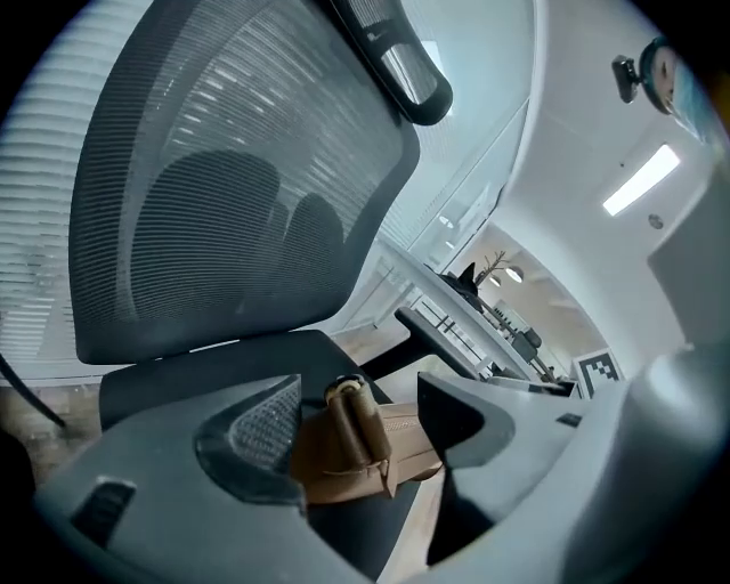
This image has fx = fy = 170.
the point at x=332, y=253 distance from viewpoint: 322 millimeters
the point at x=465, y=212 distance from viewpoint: 1330 millimeters
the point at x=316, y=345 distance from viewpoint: 419 millimeters
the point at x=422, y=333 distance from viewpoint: 371 millimeters
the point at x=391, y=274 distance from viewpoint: 1168 millimeters
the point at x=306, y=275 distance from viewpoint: 302 millimeters
